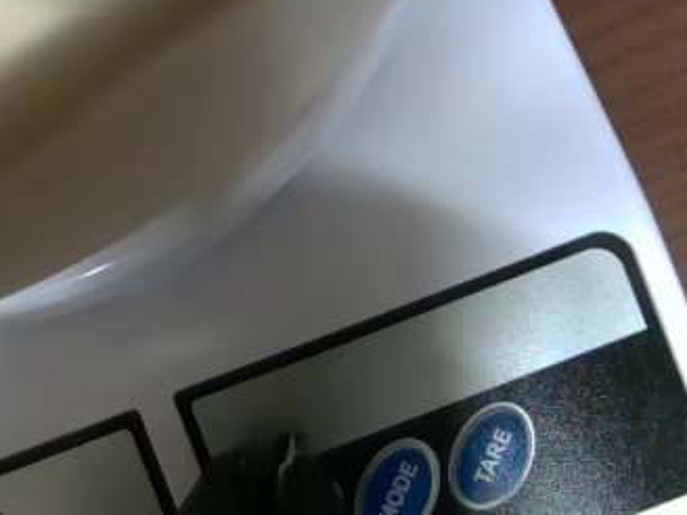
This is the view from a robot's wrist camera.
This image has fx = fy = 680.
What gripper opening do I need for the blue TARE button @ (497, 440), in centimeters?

1.1 centimeters

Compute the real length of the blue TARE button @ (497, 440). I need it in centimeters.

1.5 centimeters

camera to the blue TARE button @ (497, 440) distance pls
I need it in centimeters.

9.4 centimeters

